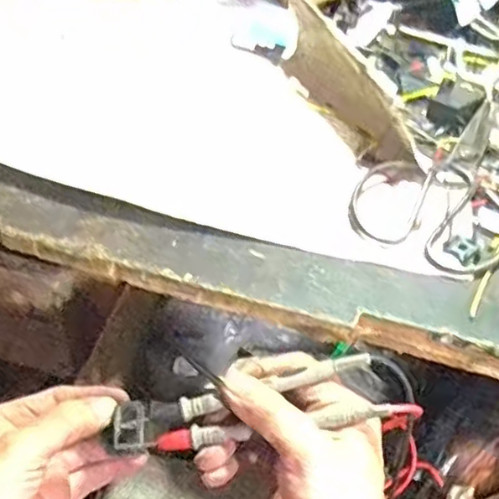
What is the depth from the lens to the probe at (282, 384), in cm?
37.6
